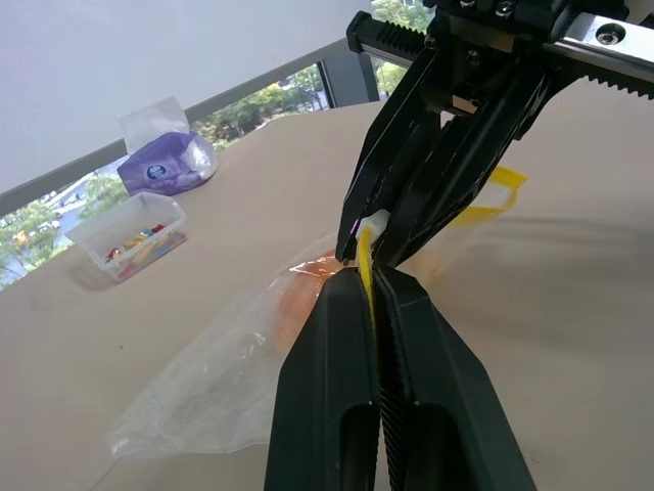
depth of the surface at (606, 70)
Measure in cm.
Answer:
Roughly 10.0 cm.
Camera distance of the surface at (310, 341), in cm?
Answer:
Roughly 7.0 cm.
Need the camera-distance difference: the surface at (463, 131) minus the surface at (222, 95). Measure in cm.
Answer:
Roughly -74.6 cm.
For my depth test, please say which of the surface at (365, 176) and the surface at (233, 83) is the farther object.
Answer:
The surface at (233, 83).
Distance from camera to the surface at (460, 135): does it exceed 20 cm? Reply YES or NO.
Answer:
NO.
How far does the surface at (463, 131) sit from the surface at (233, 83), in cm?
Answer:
Roughly 86.1 cm.
